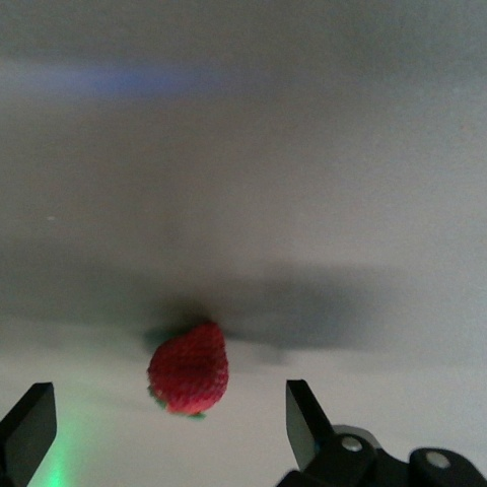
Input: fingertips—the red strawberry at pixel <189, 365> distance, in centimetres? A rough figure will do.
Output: 2 centimetres
